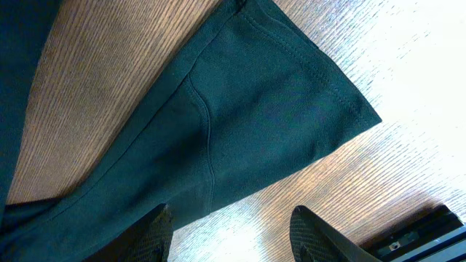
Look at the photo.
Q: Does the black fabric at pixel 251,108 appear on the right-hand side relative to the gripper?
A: Yep
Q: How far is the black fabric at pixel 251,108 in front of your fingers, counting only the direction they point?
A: Roughly 9.0 cm ahead of the tips.
